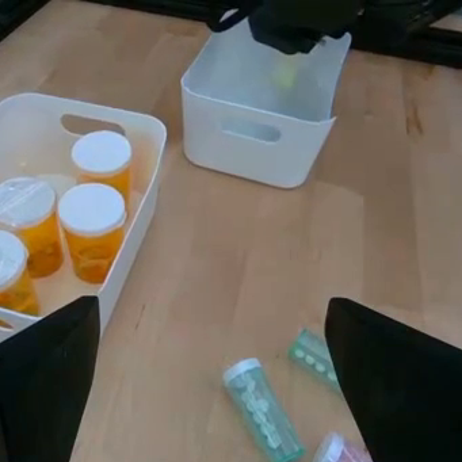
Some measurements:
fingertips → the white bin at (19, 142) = 317 millimeters
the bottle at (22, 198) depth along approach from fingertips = 192 millimeters
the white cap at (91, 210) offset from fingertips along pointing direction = 188 millimeters
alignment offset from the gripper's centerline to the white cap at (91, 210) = left by 65 millimeters / down by 21 millimeters
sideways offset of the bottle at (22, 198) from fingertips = left by 112 millimeters
